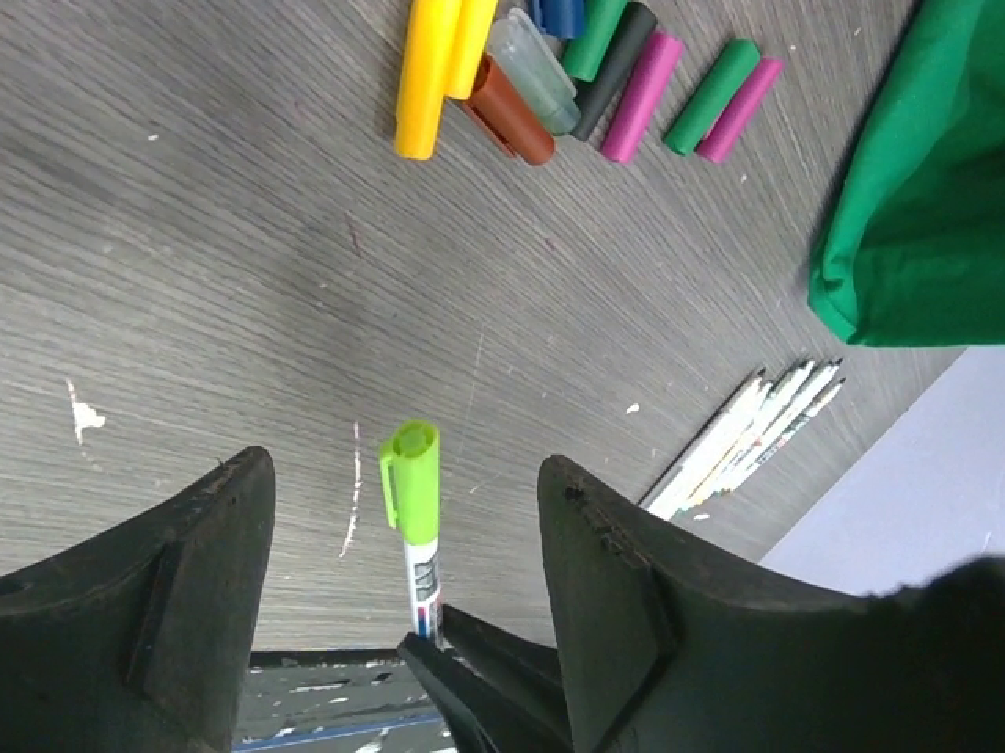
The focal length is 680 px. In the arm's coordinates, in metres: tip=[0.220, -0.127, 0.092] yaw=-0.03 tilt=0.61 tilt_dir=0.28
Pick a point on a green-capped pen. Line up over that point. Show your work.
Green-capped pen: pixel (407, 454)
Going straight down, the gripper lands at: (256, 296)
Error right in the image ≈ 0.004 m
Error up in the image ≈ -0.005 m
Image right, in the arm's axes = (cos(yaw), sin(yaw)) = (cos(-0.03), sin(-0.03)) = (1.000, -0.030)
Image up, in the arm's axes = (-sin(yaw), cos(yaw)) = (0.030, 1.000)
Move = error right × image right + error up × image up = 0.004 × (1.000, -0.030) + (-0.005) × (0.030, 1.000) = (0.004, -0.005) m
New position = tip + move = (0.220, -0.127) + (0.004, -0.005) = (0.224, -0.132) m
Length of the move = √(0.004² + (-0.005)²) = 0.006 m
Lined up before moving (within 0.02 m)? 0.006 < 0.02, so yes
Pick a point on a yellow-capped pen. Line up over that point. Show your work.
Yellow-capped pen: pixel (421, 105)
Going straight down, the gripper lands at: (256, 296)
Error right in the image ≈ 0.048 m
Error up in the image ≈ 0.050 m
Image right, in the arm's axes = (cos(yaw), sin(yaw)) = (cos(-0.03), sin(-0.03)) = (1.000, -0.030)
Image up, in the arm's axes = (-sin(yaw), cos(yaw)) = (0.030, 1.000)
Move = error right × image right + error up × image up = 0.048 × (1.000, -0.030) + 0.050 × (0.030, 1.000) = (0.050, 0.049) m
New position = tip + move = (0.220, -0.127) + (0.050, 0.049) = (0.270, -0.078) m
Length of the move = √(0.050² + 0.049²) = 0.070 m
Lined up before moving (within 0.02 m)? 0.070 ≥ 0.02, so no
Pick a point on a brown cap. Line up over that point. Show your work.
Brown cap: pixel (495, 105)
Going straight down, the gripper lands at: (256, 296)
Error right in the image ≈ 0.074 m
Error up in the image ≈ 0.045 m
Image right, in the arm's axes = (cos(yaw), sin(yaw)) = (cos(-0.03), sin(-0.03)) = (1.000, -0.030)
Image up, in the arm's axes = (-sin(yaw), cos(yaw)) = (0.030, 1.000)
Move = error right × image right + error up × image up = 0.074 × (1.000, -0.030) + 0.045 × (0.030, 1.000) = (0.075, 0.043) m
New position = tip + move = (0.220, -0.127) + (0.075, 0.043) = (0.295, -0.084) m
Length of the move = √(0.075² + 0.043²) = 0.086 m
Lined up before moving (within 0.02 m)? 0.086 ≥ 0.02, so no
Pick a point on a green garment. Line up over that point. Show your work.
Green garment: pixel (949, 254)
Going straight down, the gripper lands at: (256, 296)
Error right in the image ≈ 0.353 m
Error up in the image ≈ -0.066 m (measured in the arm's xy plane; from this camera angle, the point appears above the landing spot)
Image right, in the arm's axes = (cos(yaw), sin(yaw)) = (cos(-0.03), sin(-0.03)) = (1.000, -0.030)
Image up, in the arm's axes = (-sin(yaw), cos(yaw)) = (0.030, 1.000)
Move = error right × image right + error up × image up = 0.353 × (1.000, -0.030) + (-0.066) × (0.030, 1.000) = (0.351, -0.077) m
New position = tip + move = (0.220, -0.127) + (0.351, -0.077) = (0.571, -0.204) m
Length of the move = √(0.351² + (-0.077)²) = 0.359 m
Lined up before moving (within 0.02 m)? 0.359 ≥ 0.02, so no
